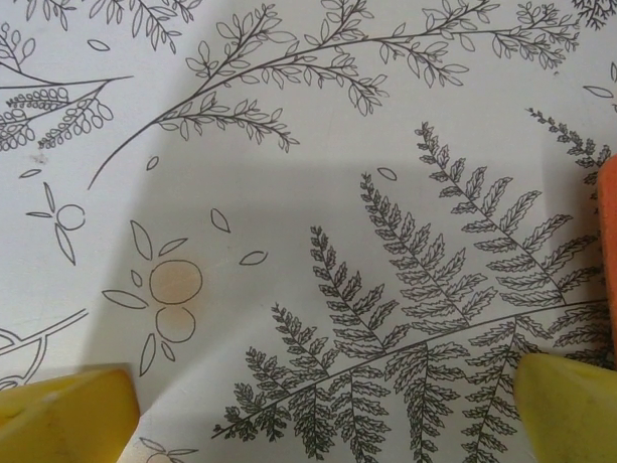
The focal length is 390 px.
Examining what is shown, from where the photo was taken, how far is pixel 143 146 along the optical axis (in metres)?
0.10

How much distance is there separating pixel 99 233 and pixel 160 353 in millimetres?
33

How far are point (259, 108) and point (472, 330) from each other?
76mm

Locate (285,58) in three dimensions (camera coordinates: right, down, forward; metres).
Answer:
(-0.006, -0.044, 0.100)

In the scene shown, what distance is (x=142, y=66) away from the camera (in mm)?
99

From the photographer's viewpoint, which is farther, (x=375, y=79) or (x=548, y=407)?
(x=375, y=79)

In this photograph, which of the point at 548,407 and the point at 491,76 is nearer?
the point at 548,407

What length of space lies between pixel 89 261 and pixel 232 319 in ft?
0.12

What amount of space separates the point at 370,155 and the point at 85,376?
0.08 metres

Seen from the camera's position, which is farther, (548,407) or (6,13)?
(6,13)

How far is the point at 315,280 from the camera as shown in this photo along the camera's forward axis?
0.313ft

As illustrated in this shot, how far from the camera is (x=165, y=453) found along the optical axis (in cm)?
9.2

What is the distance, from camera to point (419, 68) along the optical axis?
0.329ft

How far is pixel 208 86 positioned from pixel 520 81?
0.263ft

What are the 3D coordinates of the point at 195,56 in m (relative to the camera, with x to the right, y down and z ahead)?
(-0.029, -0.044, 0.100)

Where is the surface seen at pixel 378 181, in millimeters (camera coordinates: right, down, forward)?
(18, -12, 98)

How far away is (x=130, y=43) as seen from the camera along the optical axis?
0.327 feet

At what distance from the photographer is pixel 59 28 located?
0.10m

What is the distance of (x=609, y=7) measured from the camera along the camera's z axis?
0.10 metres

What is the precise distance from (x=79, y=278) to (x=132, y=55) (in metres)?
0.06

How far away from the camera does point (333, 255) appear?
9.6 cm
